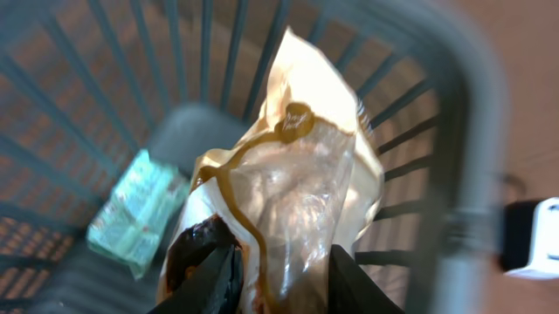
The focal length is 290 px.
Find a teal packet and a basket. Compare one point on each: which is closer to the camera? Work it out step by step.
Teal packet: at (150, 191), depth ≈ 33.3 cm
Basket: at (115, 64), depth ≈ 23.9 cm
Comparison: 23.9 < 33.3
Answer: basket
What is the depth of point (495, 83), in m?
0.176
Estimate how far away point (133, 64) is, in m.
0.259
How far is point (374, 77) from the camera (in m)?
0.242
